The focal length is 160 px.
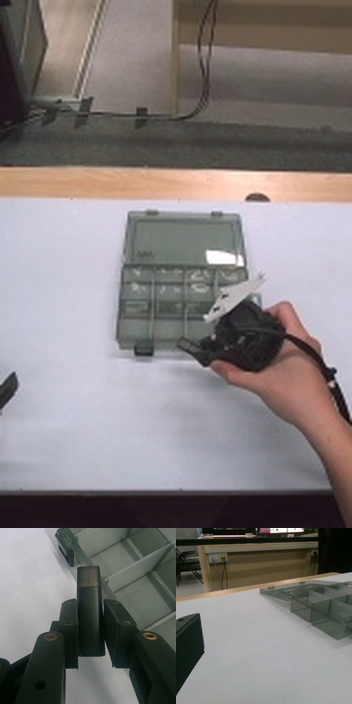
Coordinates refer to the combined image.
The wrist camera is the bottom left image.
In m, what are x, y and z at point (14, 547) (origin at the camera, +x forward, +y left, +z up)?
(0.181, 0.085, 0.080)

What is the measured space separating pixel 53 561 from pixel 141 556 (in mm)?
96

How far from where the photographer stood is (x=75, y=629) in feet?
0.253

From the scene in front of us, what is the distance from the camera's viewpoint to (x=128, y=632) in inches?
2.99

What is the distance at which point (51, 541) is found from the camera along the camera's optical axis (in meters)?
0.182

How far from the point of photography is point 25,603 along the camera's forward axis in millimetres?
164

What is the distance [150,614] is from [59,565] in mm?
108

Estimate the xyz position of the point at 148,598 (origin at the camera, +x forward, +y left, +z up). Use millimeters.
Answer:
(164, -61, 17)

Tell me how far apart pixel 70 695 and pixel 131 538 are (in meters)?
0.171

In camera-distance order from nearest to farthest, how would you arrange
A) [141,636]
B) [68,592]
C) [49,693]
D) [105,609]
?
1. [49,693]
2. [141,636]
3. [105,609]
4. [68,592]

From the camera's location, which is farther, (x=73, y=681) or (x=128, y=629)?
(x=73, y=681)

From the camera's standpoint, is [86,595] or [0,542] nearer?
[86,595]

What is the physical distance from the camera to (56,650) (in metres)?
0.065

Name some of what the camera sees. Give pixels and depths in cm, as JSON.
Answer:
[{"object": "small dark rectangular block", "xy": [90, 606], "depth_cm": 9.8}]

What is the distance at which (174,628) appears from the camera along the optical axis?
0.157 meters

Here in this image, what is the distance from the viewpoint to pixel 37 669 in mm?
54

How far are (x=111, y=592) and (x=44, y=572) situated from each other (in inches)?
3.66

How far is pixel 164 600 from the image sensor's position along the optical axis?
16.3 centimetres
